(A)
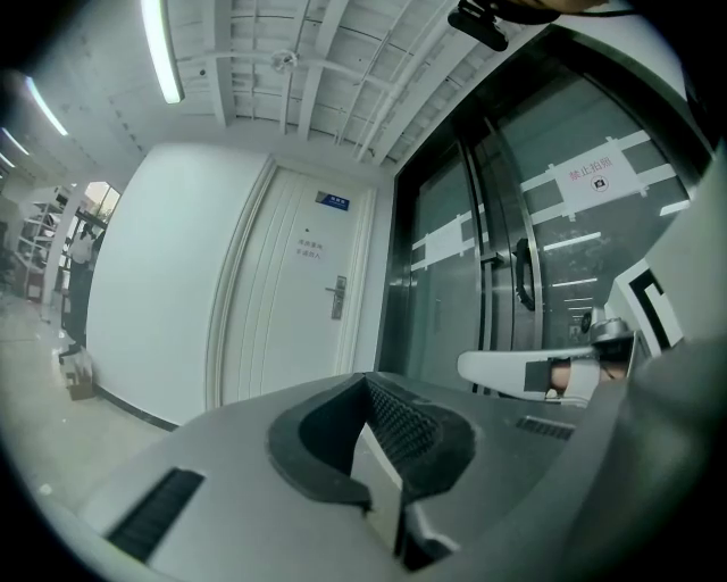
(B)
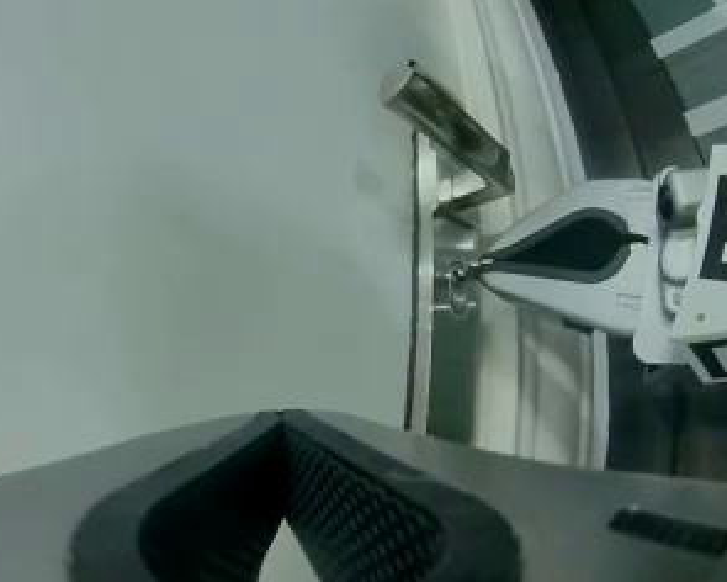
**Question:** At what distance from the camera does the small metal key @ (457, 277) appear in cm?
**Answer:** 28.2

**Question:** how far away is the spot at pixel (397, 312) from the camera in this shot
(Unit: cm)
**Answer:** 25.1

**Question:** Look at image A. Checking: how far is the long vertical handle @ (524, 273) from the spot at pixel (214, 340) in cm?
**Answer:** 168.9

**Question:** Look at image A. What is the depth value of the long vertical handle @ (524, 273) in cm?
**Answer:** 46.6

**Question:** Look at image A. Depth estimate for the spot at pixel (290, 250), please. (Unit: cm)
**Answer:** 123.2

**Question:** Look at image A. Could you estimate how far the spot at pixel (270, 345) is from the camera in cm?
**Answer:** 109.3

